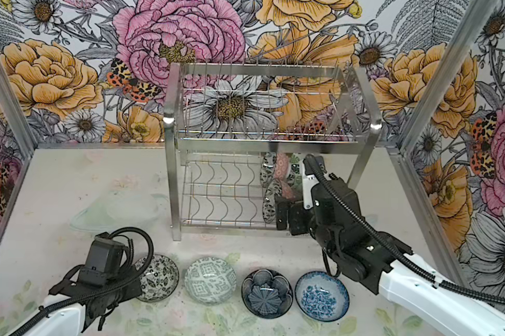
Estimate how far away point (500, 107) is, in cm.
89.8
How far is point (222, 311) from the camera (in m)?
0.90
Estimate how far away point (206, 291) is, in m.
0.92
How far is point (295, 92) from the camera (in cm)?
115.9
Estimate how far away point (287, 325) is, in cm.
88.2
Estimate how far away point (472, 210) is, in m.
0.99
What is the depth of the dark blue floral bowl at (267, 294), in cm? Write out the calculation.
Edges: (267, 268), (267, 319)
Physical span: about 11.1 cm
Span in pixels = 319 - 268 = 51 px
Focal length: about 390 px
Distance from the camera = focal length * physical span / span in pixels = 390 * 11.1 / 51 = 84.9 cm
